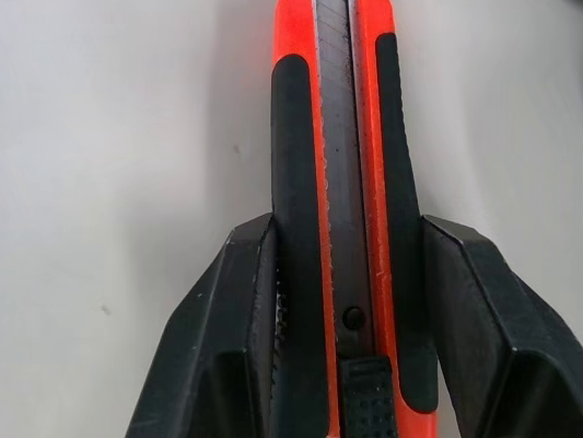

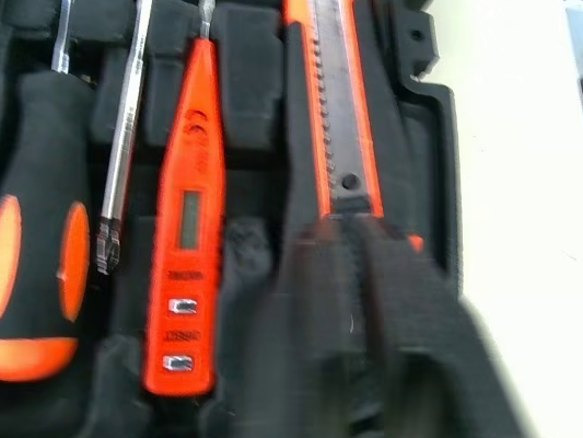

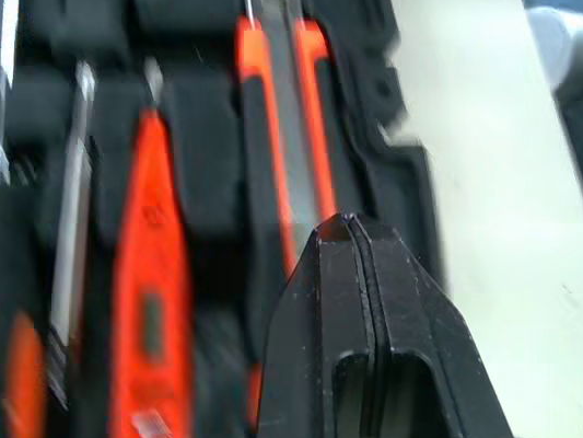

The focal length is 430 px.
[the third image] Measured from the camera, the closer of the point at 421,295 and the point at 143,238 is the point at 421,295.
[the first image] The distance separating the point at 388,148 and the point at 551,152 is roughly 4.7 cm.
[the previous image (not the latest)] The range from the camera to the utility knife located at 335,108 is 12.7 cm.
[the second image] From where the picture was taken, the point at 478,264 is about 14.9 cm away.
